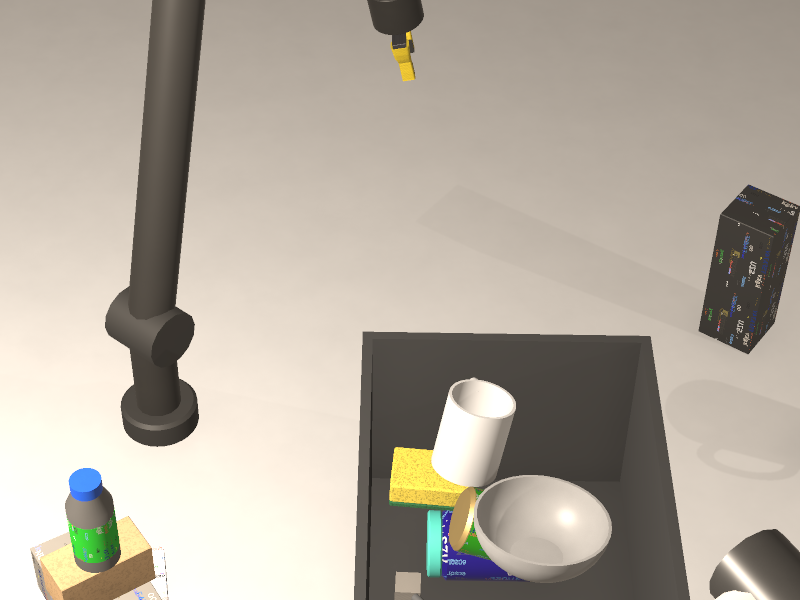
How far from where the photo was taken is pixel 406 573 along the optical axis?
175.0cm

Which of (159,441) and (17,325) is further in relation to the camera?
(17,325)

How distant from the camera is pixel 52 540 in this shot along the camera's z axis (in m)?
1.70

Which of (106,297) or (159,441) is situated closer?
(159,441)

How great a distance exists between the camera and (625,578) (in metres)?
1.78

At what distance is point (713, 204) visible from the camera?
2.25 m

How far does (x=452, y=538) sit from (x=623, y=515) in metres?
0.26

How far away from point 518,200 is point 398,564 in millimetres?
644

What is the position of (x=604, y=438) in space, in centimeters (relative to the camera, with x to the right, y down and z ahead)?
(22.4, 15.2, 183.5)

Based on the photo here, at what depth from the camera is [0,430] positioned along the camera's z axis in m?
1.93

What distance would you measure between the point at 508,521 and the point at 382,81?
0.98 m

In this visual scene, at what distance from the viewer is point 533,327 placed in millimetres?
2072

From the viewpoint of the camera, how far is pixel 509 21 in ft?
8.46

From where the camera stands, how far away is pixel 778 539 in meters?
1.17

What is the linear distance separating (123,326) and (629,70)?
995mm

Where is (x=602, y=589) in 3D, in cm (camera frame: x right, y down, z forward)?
(21.4, 30.6, 177.1)

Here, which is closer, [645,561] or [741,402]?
[645,561]
